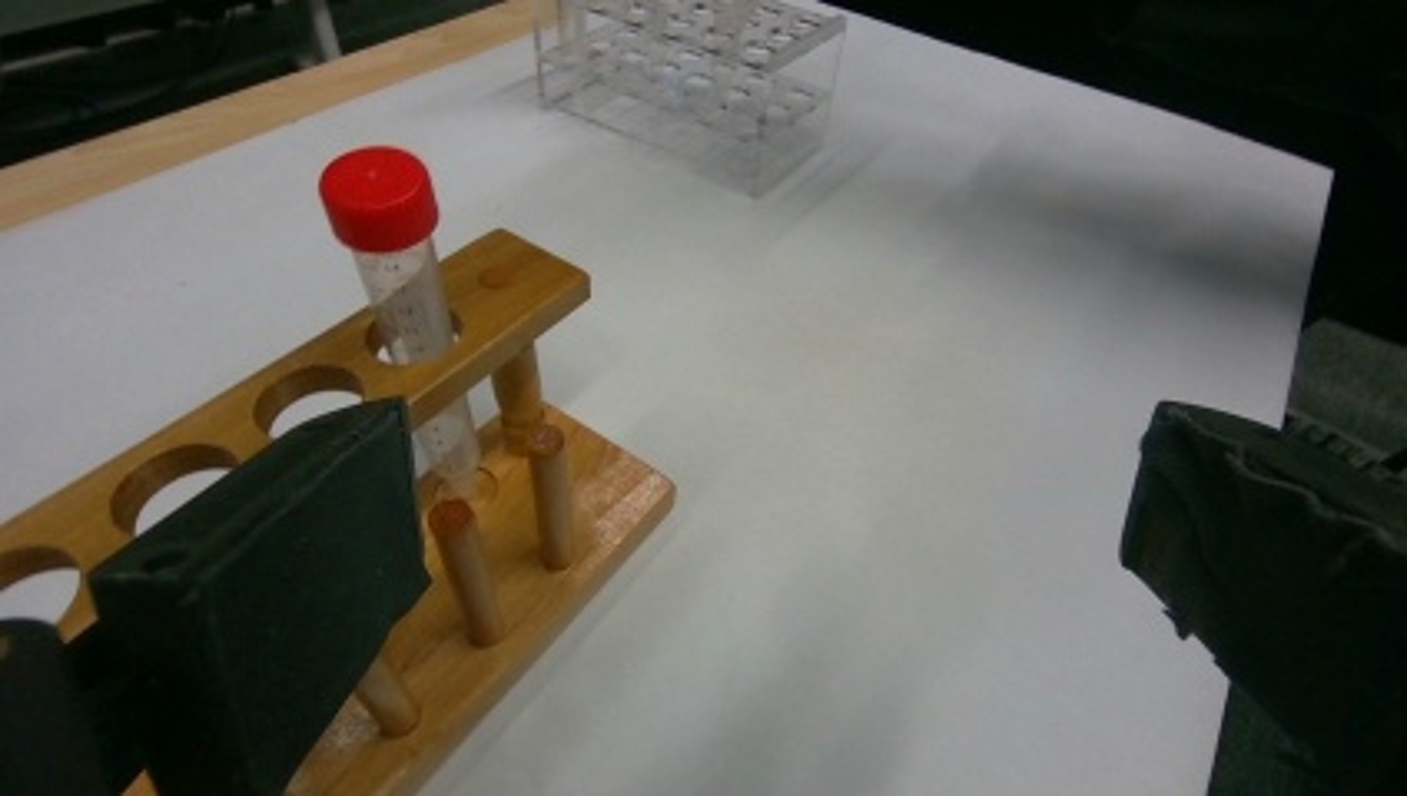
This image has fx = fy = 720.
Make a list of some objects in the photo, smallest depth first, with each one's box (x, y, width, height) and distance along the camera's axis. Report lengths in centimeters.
test tube with red cap: [319, 146, 162, 342]; 13.6 cm
wooden test tube rack: [0, 232, 674, 561]; 19.1 cm
clear plastic tube rack: [534, 0, 312, 196]; 35.3 cm

